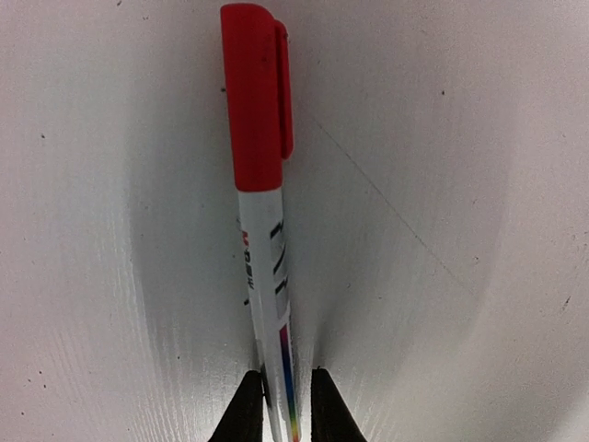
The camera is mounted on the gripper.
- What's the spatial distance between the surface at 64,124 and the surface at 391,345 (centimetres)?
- Roughly 12.2 centimetres.
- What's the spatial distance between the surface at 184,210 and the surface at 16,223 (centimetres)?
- Roughly 6.7 centimetres.
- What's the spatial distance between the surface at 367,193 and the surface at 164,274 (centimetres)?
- Roughly 6.1 centimetres.
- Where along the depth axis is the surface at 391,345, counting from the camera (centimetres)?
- Roughly 9.5 centimetres.
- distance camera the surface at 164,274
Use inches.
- Roughly 3.4 inches.
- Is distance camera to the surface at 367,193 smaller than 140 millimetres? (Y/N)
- Y.
